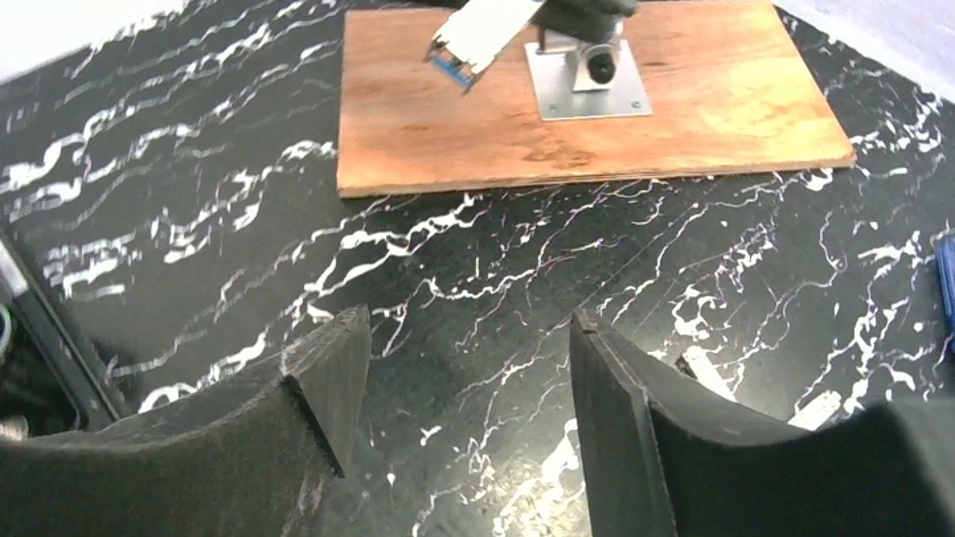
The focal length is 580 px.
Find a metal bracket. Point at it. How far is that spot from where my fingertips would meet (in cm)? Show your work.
Where the fingertips would meet: at (465, 322), depth ≈ 14.9 cm
Metal bracket: at (586, 77), depth ≈ 49.2 cm
Forward = object depth - fingertip depth = 49.2 - 14.9 = 34.3 cm
Right of the fingertips ≈ 8.6 cm
Down from the fingertips ≈ -17.0 cm
Straight-line distance = sqrt(forward^2 + right^2 + down^2) = sqrt(34.3^2 + 8.6^2 + (-17.0)^2) = 39.2 cm
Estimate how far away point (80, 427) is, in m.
0.359
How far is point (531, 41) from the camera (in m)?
0.547
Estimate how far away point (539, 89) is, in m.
0.510
